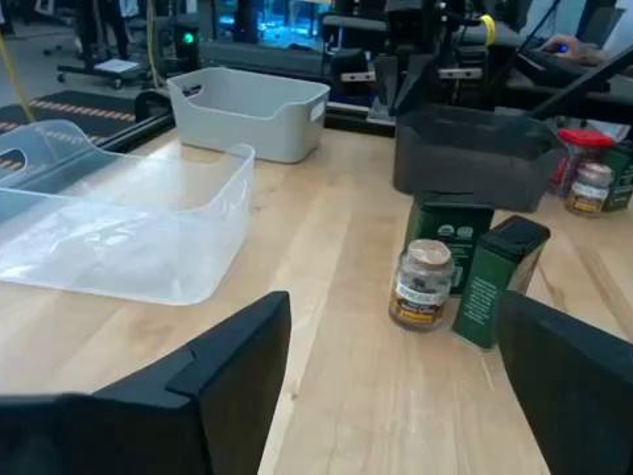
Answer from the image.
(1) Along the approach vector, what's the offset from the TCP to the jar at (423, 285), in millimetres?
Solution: About 172 millimetres.
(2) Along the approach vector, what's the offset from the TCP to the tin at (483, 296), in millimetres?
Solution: About 160 millimetres.
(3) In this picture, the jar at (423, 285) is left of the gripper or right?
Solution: Right!
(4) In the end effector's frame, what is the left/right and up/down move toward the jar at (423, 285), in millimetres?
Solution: Right 40 millimetres, down 74 millimetres.
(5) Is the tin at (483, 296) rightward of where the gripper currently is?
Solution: yes
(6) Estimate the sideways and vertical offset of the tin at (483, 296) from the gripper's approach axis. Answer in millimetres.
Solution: Right 78 millimetres, down 77 millimetres.
